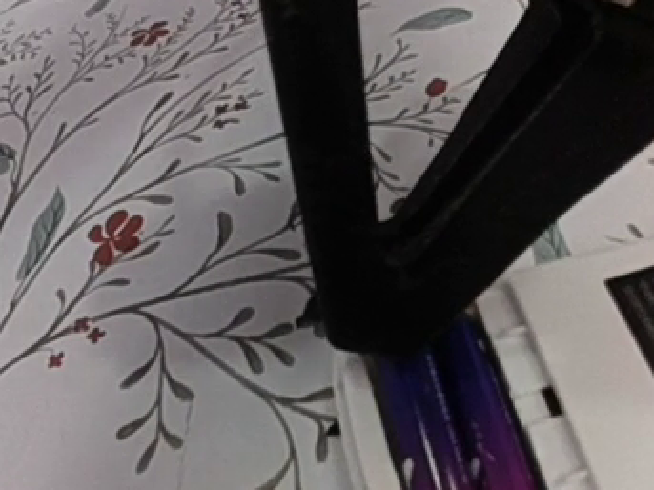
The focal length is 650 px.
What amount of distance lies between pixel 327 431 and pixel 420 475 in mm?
26

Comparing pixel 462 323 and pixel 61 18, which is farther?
pixel 61 18

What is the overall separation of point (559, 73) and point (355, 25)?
0.094 ft

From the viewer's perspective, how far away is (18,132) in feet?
0.604

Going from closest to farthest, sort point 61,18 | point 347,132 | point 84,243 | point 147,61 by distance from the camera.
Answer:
point 347,132, point 84,243, point 147,61, point 61,18

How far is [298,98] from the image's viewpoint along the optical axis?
0.071m

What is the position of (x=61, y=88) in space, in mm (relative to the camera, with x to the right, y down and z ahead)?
(-86, -51, 195)

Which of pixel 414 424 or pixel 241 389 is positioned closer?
pixel 414 424

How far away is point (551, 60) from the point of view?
0.082 m

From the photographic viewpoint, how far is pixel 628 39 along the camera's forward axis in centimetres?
6.5

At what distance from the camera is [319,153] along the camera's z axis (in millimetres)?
77

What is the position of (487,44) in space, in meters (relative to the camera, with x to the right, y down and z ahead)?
(0.046, -0.060, 0.184)

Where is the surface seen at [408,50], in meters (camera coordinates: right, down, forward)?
(0.023, -0.057, 0.185)

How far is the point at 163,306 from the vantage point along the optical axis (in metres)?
0.138

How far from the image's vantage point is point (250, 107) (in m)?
0.176

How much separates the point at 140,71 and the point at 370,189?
0.453 ft

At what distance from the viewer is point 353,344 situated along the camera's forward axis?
9.9 centimetres

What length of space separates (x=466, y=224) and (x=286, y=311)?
0.056 m

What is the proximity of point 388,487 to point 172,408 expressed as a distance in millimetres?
48

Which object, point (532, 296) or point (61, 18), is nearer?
point (532, 296)

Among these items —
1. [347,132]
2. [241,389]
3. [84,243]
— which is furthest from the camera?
[84,243]

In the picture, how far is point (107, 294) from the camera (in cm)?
14.2
